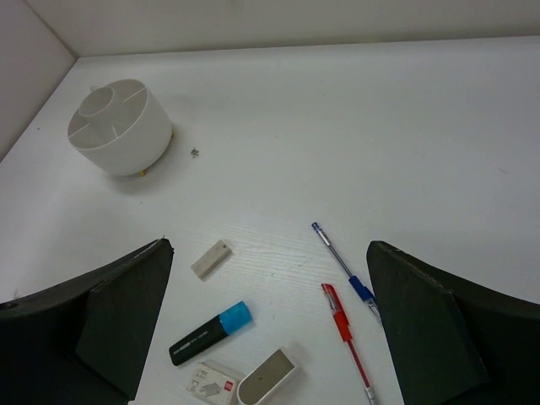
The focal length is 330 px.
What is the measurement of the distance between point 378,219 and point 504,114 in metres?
0.219

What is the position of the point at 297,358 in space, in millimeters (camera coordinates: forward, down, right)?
(353, 168, 32)

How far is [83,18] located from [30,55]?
157 mm

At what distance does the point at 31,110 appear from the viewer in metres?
0.773

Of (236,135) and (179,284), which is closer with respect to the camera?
(179,284)

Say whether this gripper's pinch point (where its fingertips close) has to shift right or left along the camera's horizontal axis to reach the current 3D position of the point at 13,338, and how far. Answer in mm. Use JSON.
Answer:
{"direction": "left", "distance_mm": 46}

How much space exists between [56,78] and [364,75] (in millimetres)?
744

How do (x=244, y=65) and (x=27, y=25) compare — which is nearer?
(x=244, y=65)

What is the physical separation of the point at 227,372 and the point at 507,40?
0.591 m

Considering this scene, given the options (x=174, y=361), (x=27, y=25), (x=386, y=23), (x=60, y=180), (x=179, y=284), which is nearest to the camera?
(x=174, y=361)

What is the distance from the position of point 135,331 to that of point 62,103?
829 mm

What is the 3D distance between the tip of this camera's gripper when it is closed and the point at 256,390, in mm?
231

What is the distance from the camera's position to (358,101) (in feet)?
1.659

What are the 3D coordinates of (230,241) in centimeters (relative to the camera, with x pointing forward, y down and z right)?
(44.8, 5.5, -4.9)

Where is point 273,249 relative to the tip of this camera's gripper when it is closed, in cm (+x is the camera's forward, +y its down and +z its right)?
(27.6, 4.1, 0.8)

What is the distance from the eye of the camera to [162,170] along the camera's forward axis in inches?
21.90

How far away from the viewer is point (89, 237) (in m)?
0.529

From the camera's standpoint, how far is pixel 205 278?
43.2 centimetres

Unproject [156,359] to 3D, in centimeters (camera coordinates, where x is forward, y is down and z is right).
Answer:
(39.7, 19.1, -13.3)

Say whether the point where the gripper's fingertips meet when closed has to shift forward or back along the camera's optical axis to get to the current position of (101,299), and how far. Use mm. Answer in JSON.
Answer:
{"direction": "back", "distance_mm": 59}

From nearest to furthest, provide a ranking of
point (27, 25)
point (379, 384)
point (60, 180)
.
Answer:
point (379, 384) < point (60, 180) < point (27, 25)

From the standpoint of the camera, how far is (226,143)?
543 mm

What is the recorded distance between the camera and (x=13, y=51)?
721 millimetres

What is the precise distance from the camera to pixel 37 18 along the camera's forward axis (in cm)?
75.5

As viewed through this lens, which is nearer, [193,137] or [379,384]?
[379,384]

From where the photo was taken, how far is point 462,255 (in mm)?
355

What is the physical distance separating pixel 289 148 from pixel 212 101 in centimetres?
19.9
